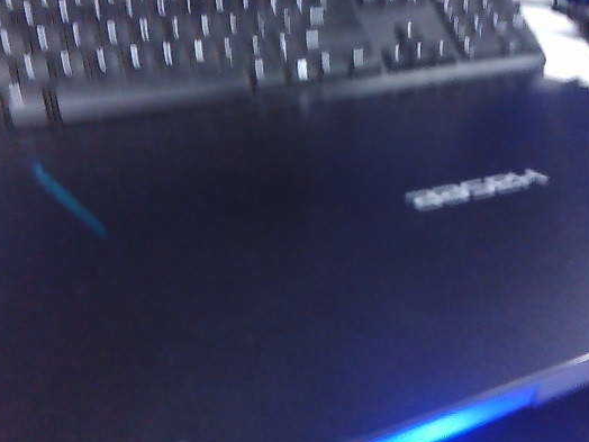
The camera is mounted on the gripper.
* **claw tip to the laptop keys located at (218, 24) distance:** 0.288m
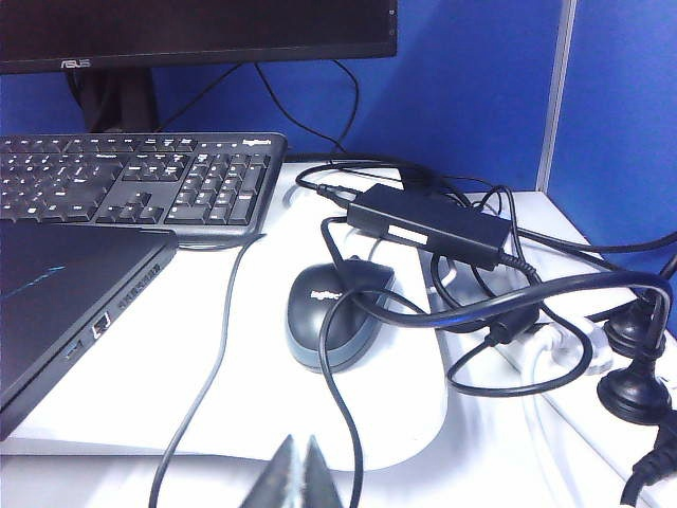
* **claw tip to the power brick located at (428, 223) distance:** 0.309m
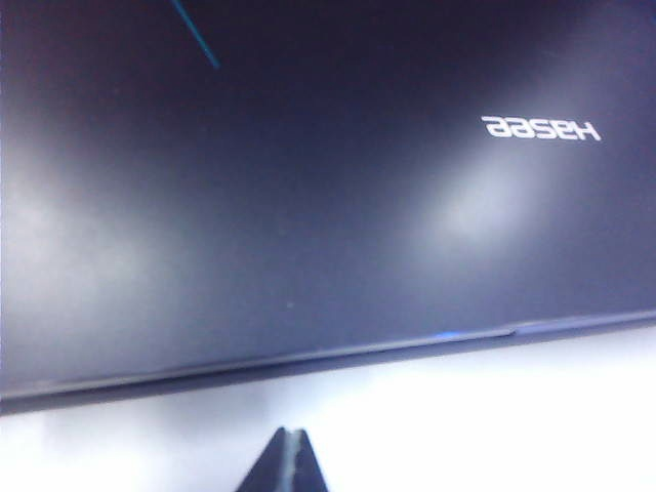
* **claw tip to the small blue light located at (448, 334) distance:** 0.042m
